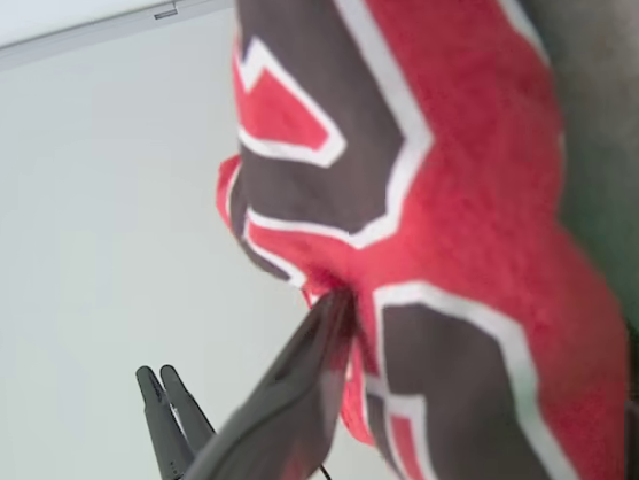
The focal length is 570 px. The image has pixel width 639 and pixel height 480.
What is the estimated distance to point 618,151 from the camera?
74mm

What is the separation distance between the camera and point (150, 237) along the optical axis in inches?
38.29

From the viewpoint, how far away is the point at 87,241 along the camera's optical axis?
38.18 inches

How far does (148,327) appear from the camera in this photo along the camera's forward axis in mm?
956

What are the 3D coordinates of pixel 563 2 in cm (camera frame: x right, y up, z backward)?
(3.4, 3.4, -7.5)

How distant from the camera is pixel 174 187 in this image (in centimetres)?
97.6

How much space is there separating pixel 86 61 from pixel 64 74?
3.7 centimetres

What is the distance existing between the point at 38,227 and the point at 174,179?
209 mm

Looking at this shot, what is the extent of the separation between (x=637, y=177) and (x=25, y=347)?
98.6cm

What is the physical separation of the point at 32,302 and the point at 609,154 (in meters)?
1.005

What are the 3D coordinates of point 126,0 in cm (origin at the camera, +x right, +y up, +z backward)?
(-27.5, 35.1, -92.9)

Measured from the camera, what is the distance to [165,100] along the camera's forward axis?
0.985 m

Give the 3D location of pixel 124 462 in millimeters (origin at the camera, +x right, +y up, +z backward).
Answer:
(-268, -311, -844)

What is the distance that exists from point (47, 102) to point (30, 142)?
0.067 m

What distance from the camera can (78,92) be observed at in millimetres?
980

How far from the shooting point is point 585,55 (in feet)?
0.246

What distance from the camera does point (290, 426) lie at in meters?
0.079

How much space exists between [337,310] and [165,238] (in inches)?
35.58
